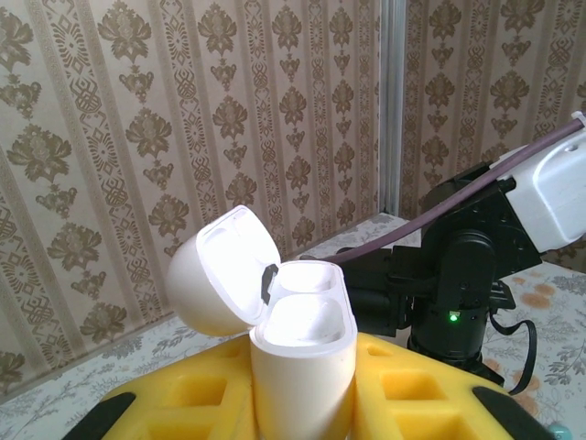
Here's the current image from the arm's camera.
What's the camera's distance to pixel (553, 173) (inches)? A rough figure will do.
approx. 8 inches
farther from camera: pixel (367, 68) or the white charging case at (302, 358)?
pixel (367, 68)
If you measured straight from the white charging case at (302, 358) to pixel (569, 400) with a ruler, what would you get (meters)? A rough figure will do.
approx. 0.49 meters
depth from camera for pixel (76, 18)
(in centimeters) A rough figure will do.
approx. 44 centimeters
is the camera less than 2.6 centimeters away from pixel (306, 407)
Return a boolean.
false
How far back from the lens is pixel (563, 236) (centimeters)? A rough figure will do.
approx. 22 centimeters
